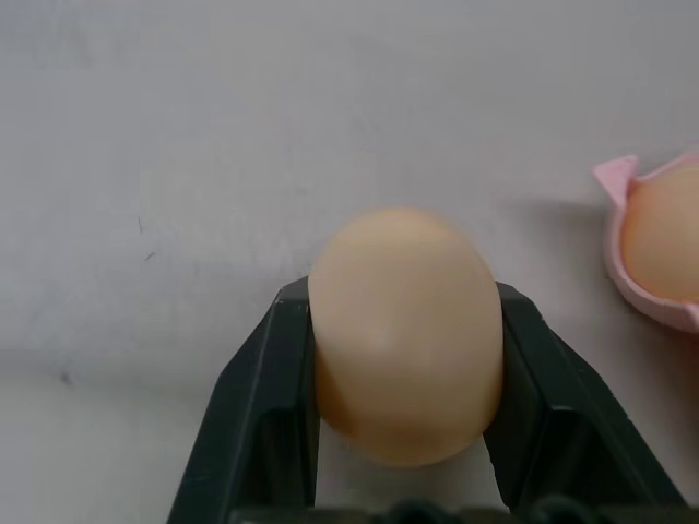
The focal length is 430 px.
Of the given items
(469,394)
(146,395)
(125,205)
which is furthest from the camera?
(125,205)

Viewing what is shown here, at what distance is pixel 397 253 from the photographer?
74 millimetres

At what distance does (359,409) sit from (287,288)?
0.100 feet

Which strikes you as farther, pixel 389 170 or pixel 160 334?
pixel 389 170

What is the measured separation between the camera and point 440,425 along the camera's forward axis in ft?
0.22

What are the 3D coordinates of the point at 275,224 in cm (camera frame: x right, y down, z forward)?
(-2.0, -1.1, 11.7)

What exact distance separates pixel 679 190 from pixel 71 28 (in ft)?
0.63

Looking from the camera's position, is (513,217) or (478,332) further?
(513,217)

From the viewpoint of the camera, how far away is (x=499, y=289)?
0.09m

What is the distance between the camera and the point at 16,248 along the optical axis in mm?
108

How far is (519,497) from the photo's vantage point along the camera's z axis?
0.07 m

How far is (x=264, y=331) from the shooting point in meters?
0.07

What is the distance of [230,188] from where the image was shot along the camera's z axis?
0.397 ft

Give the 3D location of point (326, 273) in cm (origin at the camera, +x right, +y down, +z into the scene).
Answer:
(-0.4, 0.2, 7.7)

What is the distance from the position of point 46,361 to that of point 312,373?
0.222 feet

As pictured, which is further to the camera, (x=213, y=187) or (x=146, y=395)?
(x=213, y=187)

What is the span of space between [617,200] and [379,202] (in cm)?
6.1

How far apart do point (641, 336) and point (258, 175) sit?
0.11m

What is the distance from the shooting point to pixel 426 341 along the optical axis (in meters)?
0.07

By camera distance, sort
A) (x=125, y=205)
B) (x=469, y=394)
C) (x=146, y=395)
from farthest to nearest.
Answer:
(x=125, y=205)
(x=146, y=395)
(x=469, y=394)

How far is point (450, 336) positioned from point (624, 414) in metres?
0.03

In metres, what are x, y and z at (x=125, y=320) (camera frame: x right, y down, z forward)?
(-0.053, 0.013, 0.101)

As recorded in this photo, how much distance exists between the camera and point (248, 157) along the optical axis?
0.13 m
